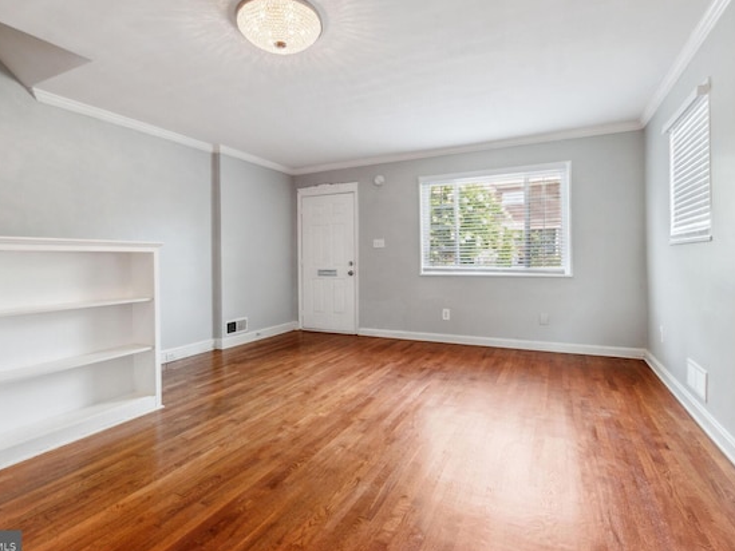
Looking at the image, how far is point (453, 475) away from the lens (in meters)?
1.98

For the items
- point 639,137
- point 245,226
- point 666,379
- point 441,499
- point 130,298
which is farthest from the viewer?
point 245,226

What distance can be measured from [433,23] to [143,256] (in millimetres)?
2486

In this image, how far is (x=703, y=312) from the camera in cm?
257

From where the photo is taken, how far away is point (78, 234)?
340 cm

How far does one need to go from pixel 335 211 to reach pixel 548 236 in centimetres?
280

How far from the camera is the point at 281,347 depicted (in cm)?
484

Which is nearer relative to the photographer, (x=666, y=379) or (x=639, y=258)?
(x=666, y=379)

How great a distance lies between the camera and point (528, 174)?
460 centimetres

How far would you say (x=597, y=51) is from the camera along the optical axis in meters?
2.65

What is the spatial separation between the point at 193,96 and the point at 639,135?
4.31 m

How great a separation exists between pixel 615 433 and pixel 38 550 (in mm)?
2899

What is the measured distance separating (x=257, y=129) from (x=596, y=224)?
3.72 meters

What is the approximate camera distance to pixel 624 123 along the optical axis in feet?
13.5

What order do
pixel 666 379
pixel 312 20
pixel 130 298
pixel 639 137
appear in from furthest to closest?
pixel 639 137, pixel 666 379, pixel 130 298, pixel 312 20

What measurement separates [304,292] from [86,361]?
11.8 feet

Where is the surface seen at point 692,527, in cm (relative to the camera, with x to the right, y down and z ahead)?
(128, 99, 160)

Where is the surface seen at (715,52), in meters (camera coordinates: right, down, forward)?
(1.97, -1.27, 2.30)

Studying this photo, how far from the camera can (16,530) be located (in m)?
1.55

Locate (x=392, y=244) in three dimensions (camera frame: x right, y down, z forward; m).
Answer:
(0.33, -0.42, 5.34)

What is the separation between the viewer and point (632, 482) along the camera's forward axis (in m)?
1.92

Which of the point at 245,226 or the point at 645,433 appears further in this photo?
the point at 245,226

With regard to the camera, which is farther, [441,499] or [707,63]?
[707,63]
